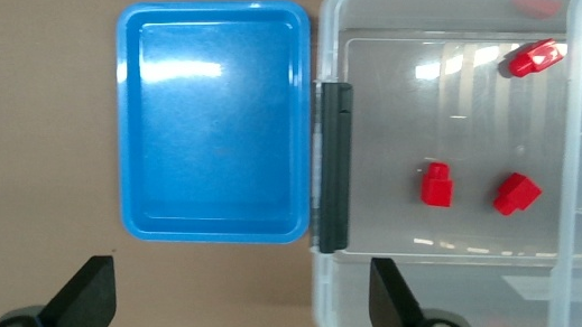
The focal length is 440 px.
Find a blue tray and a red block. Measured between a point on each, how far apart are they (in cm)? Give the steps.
Blue tray: at (214, 81), depth ~ 62.1 cm
Red block: at (518, 192), depth ~ 58.1 cm
Offset across the image ~ 44.1 cm
Depth offset = 62.1 - 58.1 = 4.0 cm
Straight-line distance = sqrt(offset across the image**2 + depth offset**2) = sqrt(44.1**2 + 4.0**2) = 44.3 cm
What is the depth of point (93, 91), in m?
0.629
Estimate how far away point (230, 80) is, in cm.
62.0
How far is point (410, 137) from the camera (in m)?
0.611
